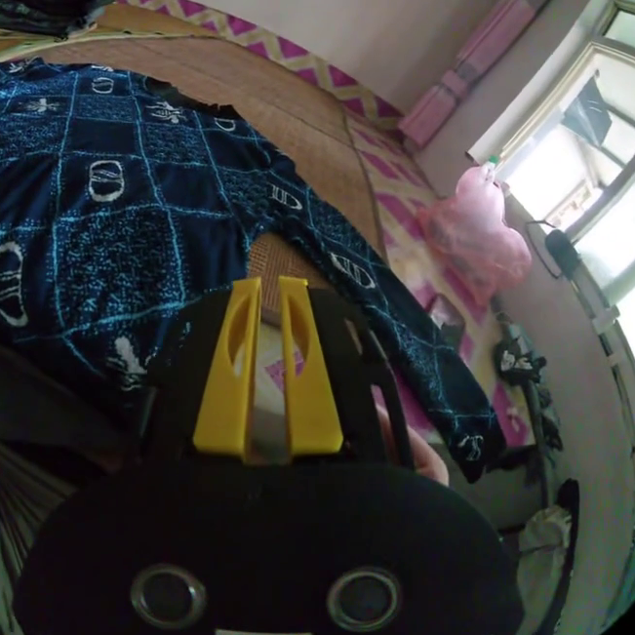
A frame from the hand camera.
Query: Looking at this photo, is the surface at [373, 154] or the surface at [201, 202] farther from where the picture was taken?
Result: surface at [373, 154]
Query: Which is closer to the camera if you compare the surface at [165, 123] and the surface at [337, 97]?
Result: surface at [165, 123]
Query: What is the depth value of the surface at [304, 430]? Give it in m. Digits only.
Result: 0.067
